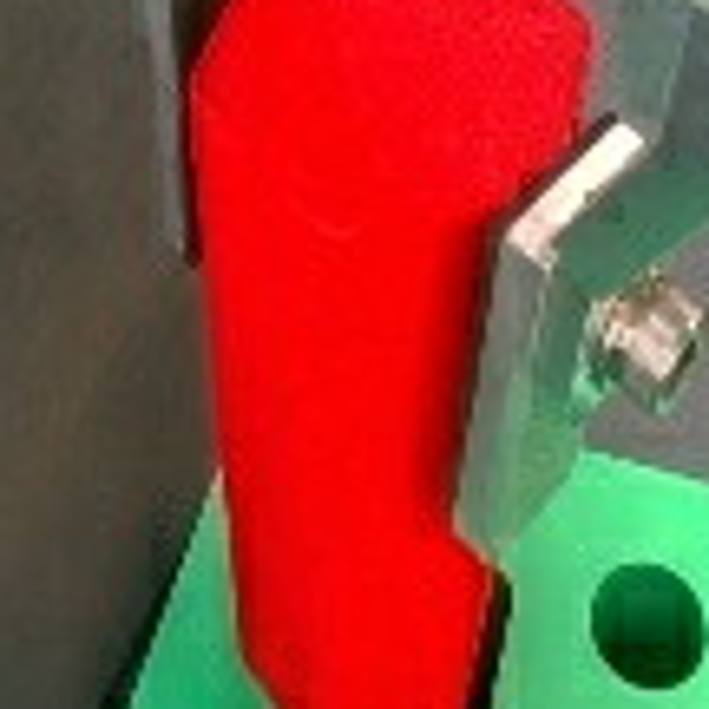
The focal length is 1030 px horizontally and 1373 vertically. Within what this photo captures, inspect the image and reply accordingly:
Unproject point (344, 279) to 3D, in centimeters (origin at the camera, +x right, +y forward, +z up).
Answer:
(-0.1, 11.7, 0.6)

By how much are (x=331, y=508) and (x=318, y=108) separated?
0.040 meters

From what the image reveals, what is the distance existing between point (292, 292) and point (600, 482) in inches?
4.60

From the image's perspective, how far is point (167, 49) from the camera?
13.6cm

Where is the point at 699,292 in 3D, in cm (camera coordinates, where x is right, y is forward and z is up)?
(10.1, 31.5, 1.3)

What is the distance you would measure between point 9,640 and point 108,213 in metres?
0.088

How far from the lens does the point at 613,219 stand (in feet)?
0.350

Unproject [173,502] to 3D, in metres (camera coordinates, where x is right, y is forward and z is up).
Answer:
(-0.048, 0.268, -0.029)

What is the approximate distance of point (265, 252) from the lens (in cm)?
12.5

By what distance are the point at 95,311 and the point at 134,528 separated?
0.043 m

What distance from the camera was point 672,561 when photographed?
20.9cm

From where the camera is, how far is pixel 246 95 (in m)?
0.126

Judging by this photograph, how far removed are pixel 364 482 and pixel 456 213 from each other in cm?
3.5

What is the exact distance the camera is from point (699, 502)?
0.216 metres

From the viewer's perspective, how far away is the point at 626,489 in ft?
0.716

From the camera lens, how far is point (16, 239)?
0.252m

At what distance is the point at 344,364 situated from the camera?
0.412ft

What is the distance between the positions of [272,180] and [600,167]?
0.116 ft
